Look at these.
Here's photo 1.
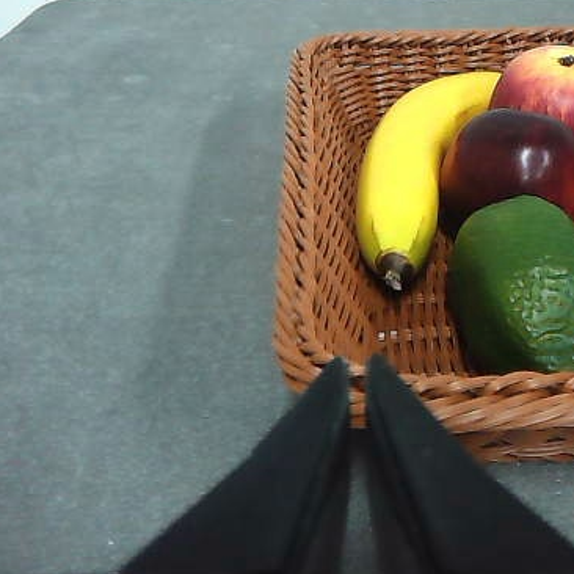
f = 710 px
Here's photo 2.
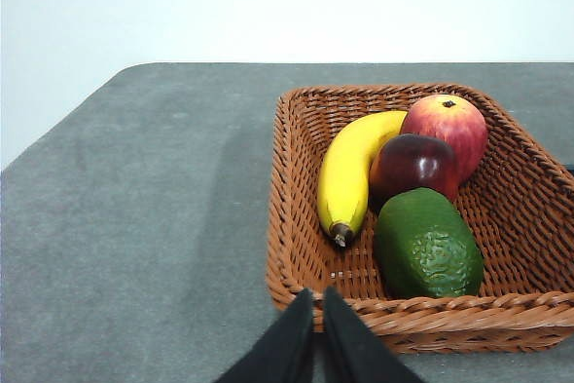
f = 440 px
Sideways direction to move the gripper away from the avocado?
Left.
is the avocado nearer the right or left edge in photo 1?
Right.
